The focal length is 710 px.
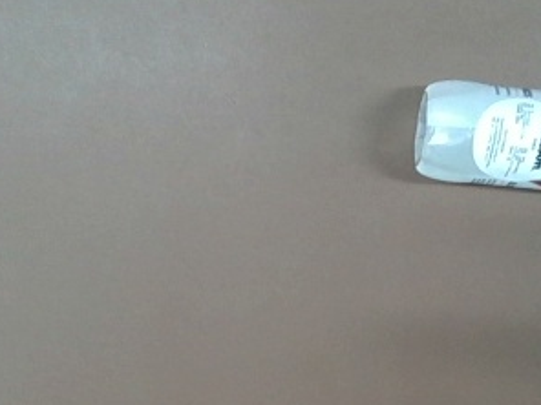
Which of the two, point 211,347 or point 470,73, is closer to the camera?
point 470,73

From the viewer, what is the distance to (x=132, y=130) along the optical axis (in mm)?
613

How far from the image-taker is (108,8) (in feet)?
1.983

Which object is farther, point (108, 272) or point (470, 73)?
point (108, 272)

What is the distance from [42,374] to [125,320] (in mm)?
97

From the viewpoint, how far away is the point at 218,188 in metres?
0.612

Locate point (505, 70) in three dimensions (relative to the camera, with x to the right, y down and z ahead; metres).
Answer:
(0.190, -0.106, 0.582)

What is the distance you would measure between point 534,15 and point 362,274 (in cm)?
24.9

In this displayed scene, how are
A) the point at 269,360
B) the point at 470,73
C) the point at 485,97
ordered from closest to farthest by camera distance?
the point at 485,97 → the point at 470,73 → the point at 269,360

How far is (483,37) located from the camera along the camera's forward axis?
582 millimetres

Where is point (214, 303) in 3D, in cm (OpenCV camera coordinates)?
(-4.9, 9.0, 62.3)

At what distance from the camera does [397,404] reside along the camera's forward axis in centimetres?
61.8

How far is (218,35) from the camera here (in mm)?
599

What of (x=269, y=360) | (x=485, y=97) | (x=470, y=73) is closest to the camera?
(x=485, y=97)

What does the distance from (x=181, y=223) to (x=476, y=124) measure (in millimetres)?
257

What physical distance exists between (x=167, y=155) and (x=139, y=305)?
134 millimetres

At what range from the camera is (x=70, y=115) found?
61.6 cm

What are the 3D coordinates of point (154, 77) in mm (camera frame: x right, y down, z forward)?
(-95, -101, 607)

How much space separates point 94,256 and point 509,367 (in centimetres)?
37.9

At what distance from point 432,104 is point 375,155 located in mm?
85

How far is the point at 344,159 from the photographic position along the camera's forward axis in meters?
0.600

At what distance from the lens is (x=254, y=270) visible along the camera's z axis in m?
0.616

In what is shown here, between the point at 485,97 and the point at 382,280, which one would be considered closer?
the point at 485,97
